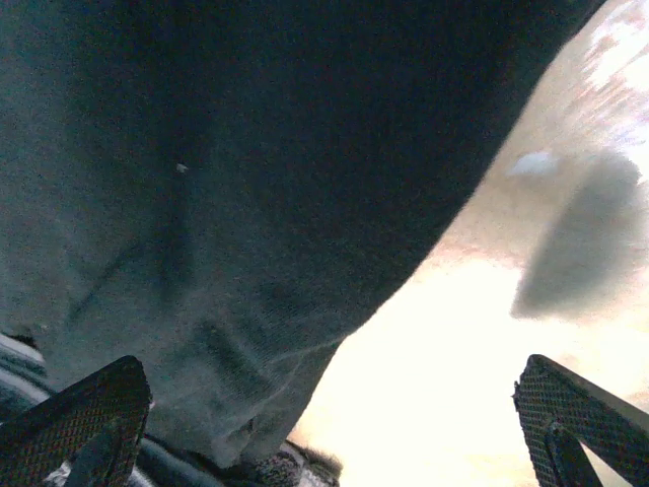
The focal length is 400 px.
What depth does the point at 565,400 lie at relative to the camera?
0.246 ft

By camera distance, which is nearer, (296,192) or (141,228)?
(296,192)

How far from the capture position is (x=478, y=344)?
112 mm

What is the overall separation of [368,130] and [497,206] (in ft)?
0.122

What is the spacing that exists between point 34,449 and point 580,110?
0.382 feet

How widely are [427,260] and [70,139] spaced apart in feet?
0.341

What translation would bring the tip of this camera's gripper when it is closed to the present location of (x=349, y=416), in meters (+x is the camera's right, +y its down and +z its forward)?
(0.007, 0.030, 0.047)

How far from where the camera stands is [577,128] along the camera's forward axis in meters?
0.083

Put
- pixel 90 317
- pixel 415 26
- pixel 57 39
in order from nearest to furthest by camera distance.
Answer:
pixel 415 26 < pixel 57 39 < pixel 90 317

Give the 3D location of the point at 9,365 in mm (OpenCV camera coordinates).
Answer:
(-130, 51, 162)

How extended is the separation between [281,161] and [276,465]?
0.124 meters

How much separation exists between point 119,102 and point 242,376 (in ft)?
0.262

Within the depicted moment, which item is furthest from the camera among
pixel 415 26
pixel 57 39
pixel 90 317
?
pixel 90 317

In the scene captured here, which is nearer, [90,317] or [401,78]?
[401,78]

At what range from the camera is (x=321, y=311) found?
0.093 metres

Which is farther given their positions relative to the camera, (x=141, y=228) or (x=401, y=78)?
(x=141, y=228)

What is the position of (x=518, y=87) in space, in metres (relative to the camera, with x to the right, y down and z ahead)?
(0.037, -0.029, 0.075)

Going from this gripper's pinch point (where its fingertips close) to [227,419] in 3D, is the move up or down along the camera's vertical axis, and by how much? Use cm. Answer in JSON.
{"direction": "down", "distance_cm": 2.1}

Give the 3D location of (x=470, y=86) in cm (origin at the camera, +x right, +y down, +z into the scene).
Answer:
(2.8, -3.0, 7.6)

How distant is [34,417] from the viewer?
2.56 inches

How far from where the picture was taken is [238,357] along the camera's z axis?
11.0 centimetres

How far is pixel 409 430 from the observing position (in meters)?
0.136

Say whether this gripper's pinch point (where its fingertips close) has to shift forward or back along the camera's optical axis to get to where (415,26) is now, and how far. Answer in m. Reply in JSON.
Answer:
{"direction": "back", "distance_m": 0.020}

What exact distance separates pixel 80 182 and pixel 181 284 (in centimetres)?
4.3

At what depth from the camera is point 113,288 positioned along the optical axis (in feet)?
0.414

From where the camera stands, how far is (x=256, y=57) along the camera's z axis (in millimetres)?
87

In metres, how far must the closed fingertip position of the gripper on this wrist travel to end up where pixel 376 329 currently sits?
0.031
